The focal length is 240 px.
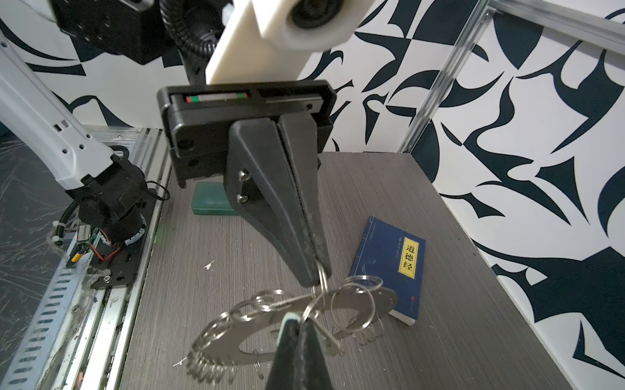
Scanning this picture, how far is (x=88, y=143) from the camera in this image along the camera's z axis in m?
0.312

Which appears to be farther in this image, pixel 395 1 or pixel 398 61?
pixel 398 61

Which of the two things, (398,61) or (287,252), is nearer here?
(287,252)

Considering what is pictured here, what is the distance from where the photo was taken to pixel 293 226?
0.114 meters

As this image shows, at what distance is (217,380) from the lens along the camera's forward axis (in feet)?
1.075

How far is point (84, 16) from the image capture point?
15.3 cm

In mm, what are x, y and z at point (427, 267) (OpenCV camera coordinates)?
(246, 146, 539)

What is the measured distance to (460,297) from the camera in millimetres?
510

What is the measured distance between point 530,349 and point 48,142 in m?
0.819

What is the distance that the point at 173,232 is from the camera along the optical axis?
1.500ft

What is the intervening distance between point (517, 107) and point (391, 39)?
318 millimetres

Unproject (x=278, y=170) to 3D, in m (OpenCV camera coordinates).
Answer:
(-0.017, -0.011, 0.115)

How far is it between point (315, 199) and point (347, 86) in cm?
63.6

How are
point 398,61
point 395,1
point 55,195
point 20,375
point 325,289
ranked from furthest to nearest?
1. point 398,61
2. point 395,1
3. point 55,195
4. point 20,375
5. point 325,289

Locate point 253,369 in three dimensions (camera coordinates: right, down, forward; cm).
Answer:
(-8.7, 23.8, 35.1)

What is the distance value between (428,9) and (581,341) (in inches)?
27.40

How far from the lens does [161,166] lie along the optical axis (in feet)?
1.835

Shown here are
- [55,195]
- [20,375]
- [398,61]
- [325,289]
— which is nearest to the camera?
[325,289]

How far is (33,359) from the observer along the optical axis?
29.6 centimetres

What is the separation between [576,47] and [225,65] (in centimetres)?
65.3

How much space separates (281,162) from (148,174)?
550 millimetres

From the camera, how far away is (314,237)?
11.6 cm

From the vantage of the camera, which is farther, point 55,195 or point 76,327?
point 55,195
